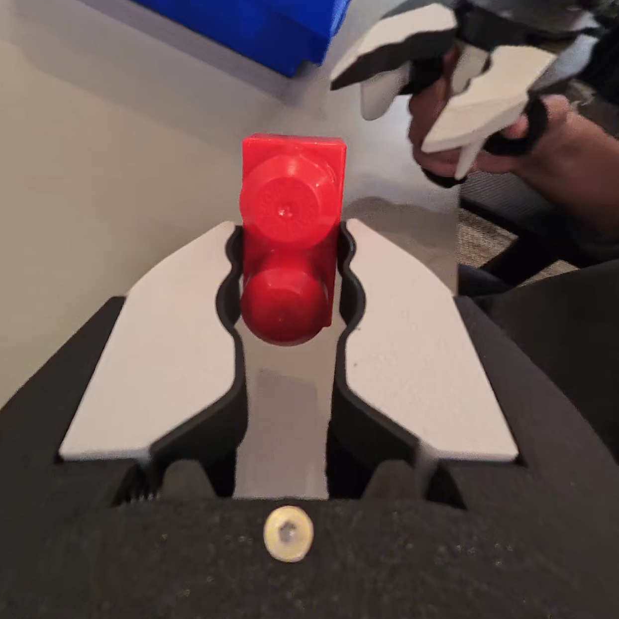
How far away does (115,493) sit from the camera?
0.060 metres

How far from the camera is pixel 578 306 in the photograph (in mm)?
325

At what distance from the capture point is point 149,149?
25.2 cm

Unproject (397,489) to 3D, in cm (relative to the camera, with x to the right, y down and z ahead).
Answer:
(1.2, 2.4, 6.1)

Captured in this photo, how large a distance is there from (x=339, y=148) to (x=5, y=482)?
0.334ft

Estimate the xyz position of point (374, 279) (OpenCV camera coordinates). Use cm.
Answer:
(1.6, -0.9, 9.9)

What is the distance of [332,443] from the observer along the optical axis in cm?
22.6

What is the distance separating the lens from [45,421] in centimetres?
6.8

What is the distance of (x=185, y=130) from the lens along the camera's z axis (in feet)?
0.887

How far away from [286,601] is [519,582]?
0.026 metres

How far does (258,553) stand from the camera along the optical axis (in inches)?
2.04

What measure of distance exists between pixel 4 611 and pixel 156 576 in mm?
16

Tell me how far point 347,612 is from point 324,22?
1.122 ft

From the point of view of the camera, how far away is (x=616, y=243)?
1.189 ft

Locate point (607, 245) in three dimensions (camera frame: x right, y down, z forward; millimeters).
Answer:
(268, -63, 369)

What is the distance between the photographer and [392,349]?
8.2 cm
